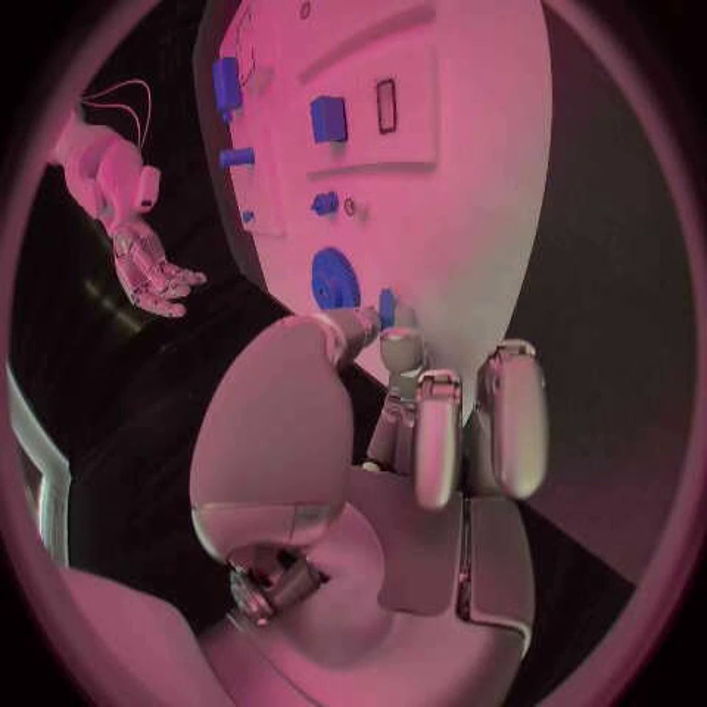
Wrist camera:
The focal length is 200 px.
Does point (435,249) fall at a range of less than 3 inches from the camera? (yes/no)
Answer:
no
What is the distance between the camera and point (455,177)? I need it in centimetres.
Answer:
7.4 centimetres
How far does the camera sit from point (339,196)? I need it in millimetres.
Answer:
132 millimetres
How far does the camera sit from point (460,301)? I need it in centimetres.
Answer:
10.5 centimetres
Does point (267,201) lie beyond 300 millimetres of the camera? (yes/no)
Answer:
no
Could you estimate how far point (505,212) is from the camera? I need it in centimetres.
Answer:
6.6 centimetres
